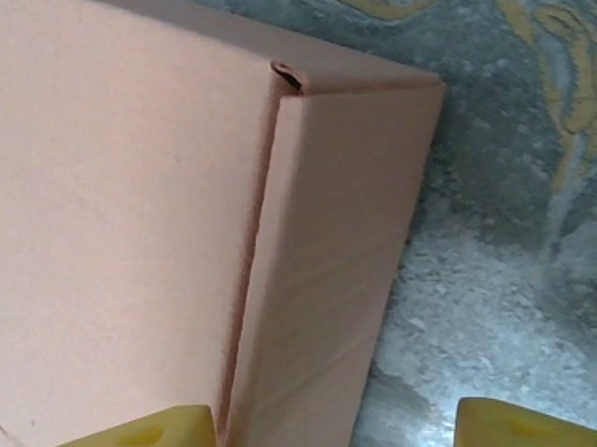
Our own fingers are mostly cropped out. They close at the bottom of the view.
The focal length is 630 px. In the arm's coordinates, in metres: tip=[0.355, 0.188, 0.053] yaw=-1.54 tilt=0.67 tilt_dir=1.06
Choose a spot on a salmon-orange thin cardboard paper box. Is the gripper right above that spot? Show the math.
Salmon-orange thin cardboard paper box: pixel (135, 203)
Spot straight below the gripper: (442, 353)
Offset right in the picture ≈ -0.034 m
Offset up in the picture ≈ 0.033 m
Picture right, in the arm's axes = (cos(yaw), sin(yaw)) = (cos(-1.54), sin(-1.54)) = (0.031, -1.000)
Picture up, in the arm's axes = (-sin(yaw), cos(yaw)) = (1.000, 0.031)
Move = offset right × picture right + offset up × picture up = -0.034 × (0.031, -1.000) + 0.033 × (1.000, 0.031) = (0.032, 0.035) m
Goal = tip + move = (0.355, 0.188) + (0.032, 0.035) = (0.387, 0.223) m
Length of the move = √(0.032² + 0.035²) = 0.047 m
Lined up (within 0.02 m)? 0.047 ≥ 0.02, so no
